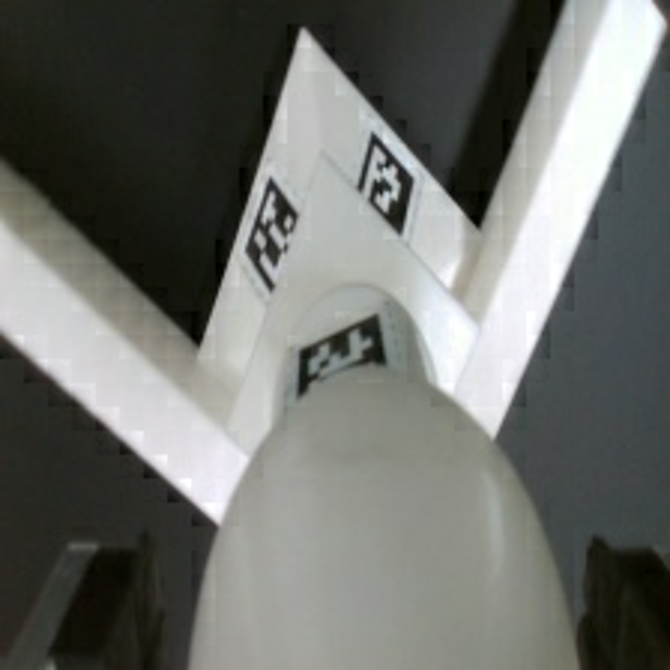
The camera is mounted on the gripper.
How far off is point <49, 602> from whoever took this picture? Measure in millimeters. 71 millimeters.
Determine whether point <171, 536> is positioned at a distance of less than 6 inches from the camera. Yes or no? No.
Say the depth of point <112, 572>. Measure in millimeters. 75 millimeters.
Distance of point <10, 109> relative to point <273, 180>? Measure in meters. 0.102 meters.
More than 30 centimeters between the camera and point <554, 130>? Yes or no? No.
